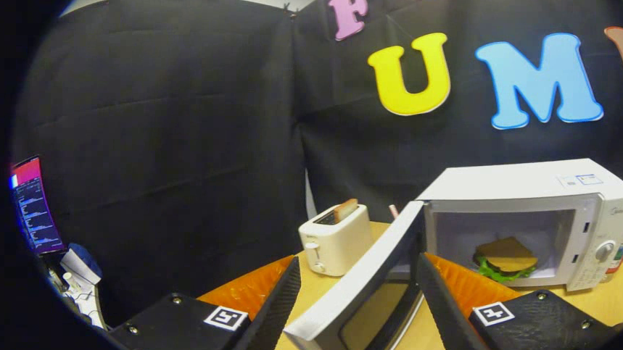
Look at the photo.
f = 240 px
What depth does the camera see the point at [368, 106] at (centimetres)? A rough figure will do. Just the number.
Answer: 82
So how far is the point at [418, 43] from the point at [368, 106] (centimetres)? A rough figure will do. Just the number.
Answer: 33
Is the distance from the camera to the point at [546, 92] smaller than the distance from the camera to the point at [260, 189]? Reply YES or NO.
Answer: YES
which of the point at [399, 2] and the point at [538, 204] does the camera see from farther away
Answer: point at [399, 2]
